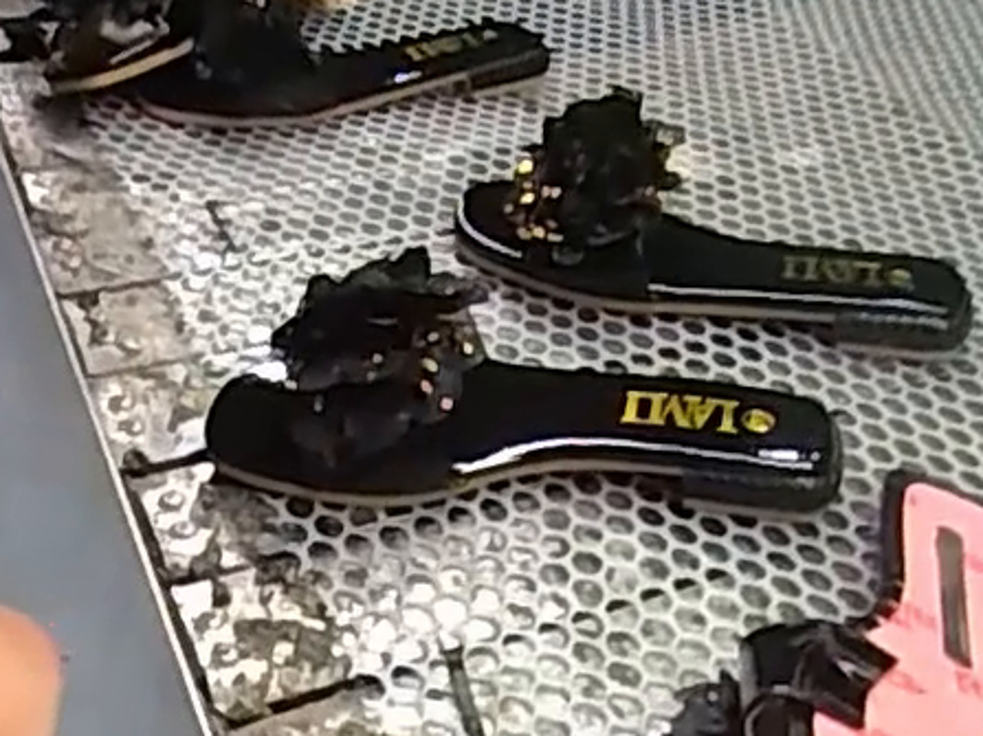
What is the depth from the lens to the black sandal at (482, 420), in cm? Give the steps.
Opposite edges: (205, 416), (838, 432)
Real size parallel to the image plane ≈ 25.4 cm
Size in the image = √((838 − 205)² + (432 − 416)²) = 633 px
Focal length ≈ 1350 px
Depth = focal length × real size ÷ size in the image = 1350 × 25.4 ÷ 633 = 54.2 cm
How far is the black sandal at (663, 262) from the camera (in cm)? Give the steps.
Opposite edges: (462, 192), (972, 309)
Real size parallel to the image plane ≈ 25.2 cm
Size in the image = √((972 − 462)² + (309 − 192)²) = 523 px
Depth = focal length × real size ÷ size in the image = 1350 × 25.2 ÷ 523 = 65.0 cm
